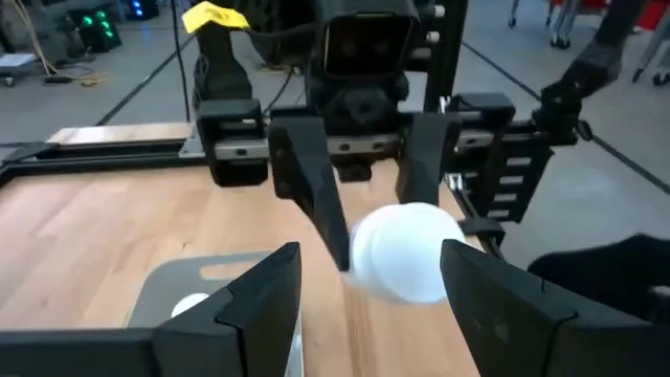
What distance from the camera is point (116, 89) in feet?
10.16

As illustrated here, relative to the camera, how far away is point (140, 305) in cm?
28.1

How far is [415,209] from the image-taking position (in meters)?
0.12

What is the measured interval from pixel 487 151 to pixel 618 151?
2.60 meters

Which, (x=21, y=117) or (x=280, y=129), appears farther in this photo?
(x=21, y=117)

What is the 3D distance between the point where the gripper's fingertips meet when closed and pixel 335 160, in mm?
114

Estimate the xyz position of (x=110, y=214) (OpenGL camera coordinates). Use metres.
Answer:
(-0.332, -0.032, -0.490)

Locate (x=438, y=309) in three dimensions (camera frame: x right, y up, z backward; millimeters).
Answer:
(107, -126, -361)

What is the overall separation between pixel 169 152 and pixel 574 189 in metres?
2.06

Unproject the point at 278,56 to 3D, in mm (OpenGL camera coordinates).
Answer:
(-50, 116, -289)

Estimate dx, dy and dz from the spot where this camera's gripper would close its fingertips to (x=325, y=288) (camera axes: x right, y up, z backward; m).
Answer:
(-0.024, -0.090, -0.274)

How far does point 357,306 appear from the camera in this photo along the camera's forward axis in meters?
0.36

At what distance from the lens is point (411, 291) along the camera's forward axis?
11.4 centimetres

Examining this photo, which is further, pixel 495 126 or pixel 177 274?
pixel 177 274

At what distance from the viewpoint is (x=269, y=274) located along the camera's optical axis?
0.260ft

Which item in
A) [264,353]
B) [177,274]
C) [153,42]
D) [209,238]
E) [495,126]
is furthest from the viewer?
[153,42]

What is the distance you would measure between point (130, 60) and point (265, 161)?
4.42 metres

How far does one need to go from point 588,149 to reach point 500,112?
8.347 ft

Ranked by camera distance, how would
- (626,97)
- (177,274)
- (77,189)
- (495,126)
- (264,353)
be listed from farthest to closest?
(626,97) → (77,189) → (177,274) → (495,126) → (264,353)

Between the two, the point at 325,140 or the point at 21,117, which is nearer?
the point at 325,140

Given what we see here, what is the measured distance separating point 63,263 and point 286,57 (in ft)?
1.26

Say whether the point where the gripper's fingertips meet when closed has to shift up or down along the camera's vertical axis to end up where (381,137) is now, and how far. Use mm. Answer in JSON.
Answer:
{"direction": "up", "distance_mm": 52}

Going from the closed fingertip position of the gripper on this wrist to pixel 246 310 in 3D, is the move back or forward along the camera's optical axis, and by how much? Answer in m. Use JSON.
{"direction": "back", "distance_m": 0.046}

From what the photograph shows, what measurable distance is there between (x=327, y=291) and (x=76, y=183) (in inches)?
18.38

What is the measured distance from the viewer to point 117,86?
3.14 meters

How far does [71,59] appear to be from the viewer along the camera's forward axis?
3690mm

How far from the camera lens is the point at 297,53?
28.1 centimetres
